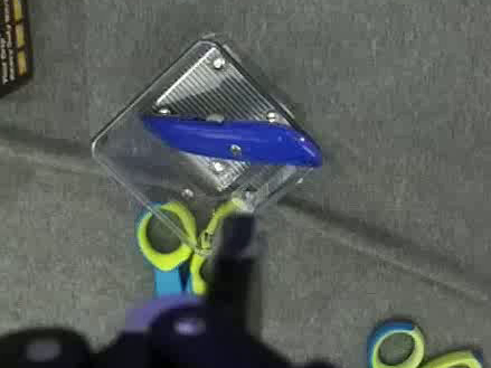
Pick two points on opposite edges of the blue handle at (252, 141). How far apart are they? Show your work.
Physical span ≈ 11.2 cm
Edges: (147, 130), (319, 149)
Apparent span = √((319 - 147)² + (149 - 130)²) = 173 px
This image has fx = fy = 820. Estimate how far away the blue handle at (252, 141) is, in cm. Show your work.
Distance = focal length · physical span / apparent span = 820 · 11.2 / 173 = 53.1 cm
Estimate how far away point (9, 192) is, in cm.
56.6
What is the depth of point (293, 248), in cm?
58.1
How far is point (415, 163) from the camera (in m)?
0.563
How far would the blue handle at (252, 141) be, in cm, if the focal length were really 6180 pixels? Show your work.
Distance = focal length · physical span / apparent span = 6180 · 11.2 / 173 = 400.1 cm
